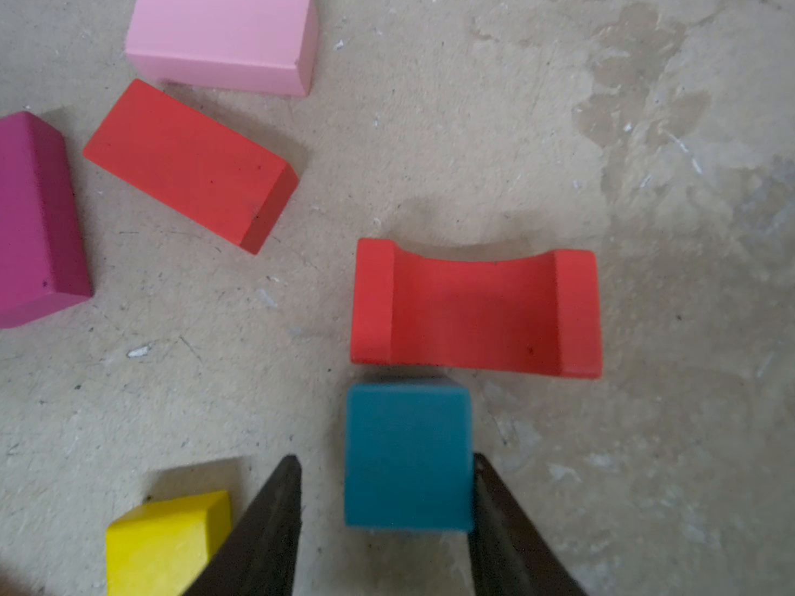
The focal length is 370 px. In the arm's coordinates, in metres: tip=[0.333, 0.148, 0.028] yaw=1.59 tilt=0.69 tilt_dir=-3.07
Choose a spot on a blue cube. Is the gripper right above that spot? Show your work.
Blue cube: pixel (407, 429)
Where the gripper would land: (375, 478)
Error right in the picture ≈ 0.008 m
Error up in the picture ≈ 0.013 m
Picture right, in the arm's axes = (cos(yaw), sin(yaw)) = (cos(1.59), sin(1.59)) = (-0.019, 1.000)
Picture up, in the arm's axes = (-sin(yaw), cos(yaw)) = (-1.000, -0.019)
Move = error right × picture right + error up × picture up = 0.008 × (-0.019, 1.000) + 0.013 × (-1.000, -0.019) = (-0.013, 0.008) m
New position = tip + move = (0.333, 0.148) + (-0.013, 0.008) = (0.320, 0.156) m
Distance to move = √((-0.013)² + 0.008²) = 0.015 m
Lined up (within 0.02 m)? 0.015 < 0.02, so yes
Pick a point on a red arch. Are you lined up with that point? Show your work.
Red arch: pixel (474, 311)
Where the gripper would land: (375, 478)
Error right in the picture ≈ 0.028 m
Error up in the picture ≈ 0.039 m
Picture right, in the arm's axes = (cos(yaw), sin(yaw)) = (cos(1.59), sin(1.59)) = (-0.019, 1.000)
Picture up, in the arm's axes = (-sin(yaw), cos(yaw)) = (-1.000, -0.019)
Move = error right × picture right + error up × picture up = 0.028 × (-0.019, 1.000) + 0.039 × (-1.000, -0.019) = (-0.040, 0.027) m
New position = tip + move = (0.333, 0.148) + (-0.040, 0.027) = (0.293, 0.175) m
Distance to move = √((-0.040)² + 0.027²) = 0.048 m
Lined up (within 0.02 m)? 0.048 ≥ 0.02, so no
